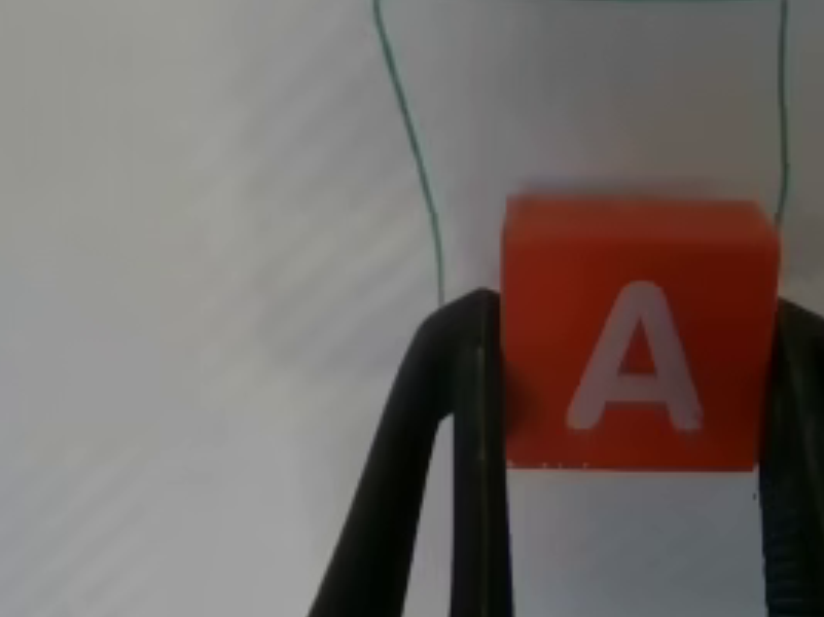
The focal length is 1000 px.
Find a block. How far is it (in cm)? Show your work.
Pixel: (634, 276)
Opposite edges: (634, 470), (642, 199)
Apparent span = sqrt((642 - 634)^2 + (470 - 199)^2) = 271 px
Physical span: about 3.1 cm
Depth = focal length * physical span / apparent span = 1000 * 3.1 / 271 = 11.4 cm
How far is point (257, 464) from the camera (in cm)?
14.3
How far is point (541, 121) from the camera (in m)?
0.123
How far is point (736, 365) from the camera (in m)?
0.110
